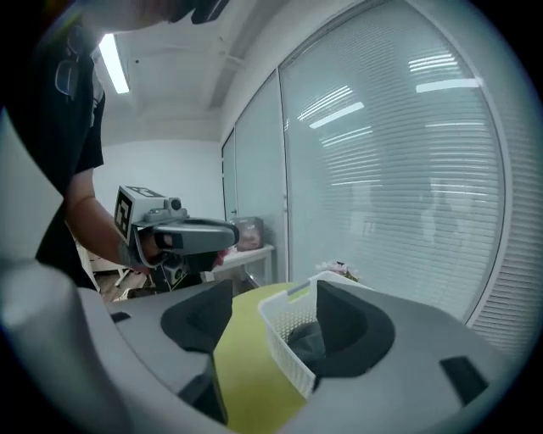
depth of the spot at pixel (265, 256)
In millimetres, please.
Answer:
Around 1038 mm
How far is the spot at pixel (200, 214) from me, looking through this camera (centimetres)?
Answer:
Around 222.4 cm
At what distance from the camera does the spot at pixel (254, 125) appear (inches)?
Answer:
Around 45.5 in
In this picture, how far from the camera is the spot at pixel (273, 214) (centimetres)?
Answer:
Around 104.9 cm
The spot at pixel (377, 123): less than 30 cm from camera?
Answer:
No
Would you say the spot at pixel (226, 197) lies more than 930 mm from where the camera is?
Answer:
Yes
